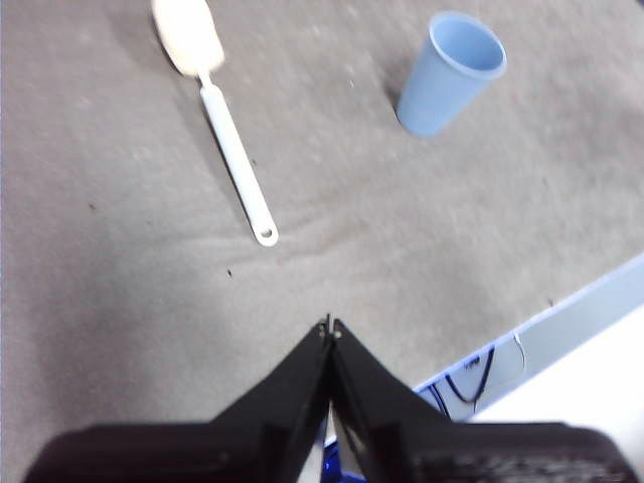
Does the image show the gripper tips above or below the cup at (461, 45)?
The gripper tips appear below the cup at (461, 45) in the image.
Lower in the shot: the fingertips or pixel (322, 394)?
In the shot, pixel (322, 394) appears lower than the fingertips.
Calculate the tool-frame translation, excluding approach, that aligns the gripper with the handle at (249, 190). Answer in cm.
The sideways and vertical offset from the gripper's axis to the handle at (249, 190) is 7.2 cm left and 2.7 cm down.
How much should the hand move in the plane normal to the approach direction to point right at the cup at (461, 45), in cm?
The sideways and vertical offset from the gripper's axis to the cup at (461, 45) is 13.8 cm right and 9.7 cm up.
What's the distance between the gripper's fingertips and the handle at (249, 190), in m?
The handle at (249, 190) sits 0.292 m from the gripper's fingertips.
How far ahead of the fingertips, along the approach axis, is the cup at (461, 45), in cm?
In the gripper's forward direction, the gap from the tips to the cup at (461, 45) measures 41.0 cm.
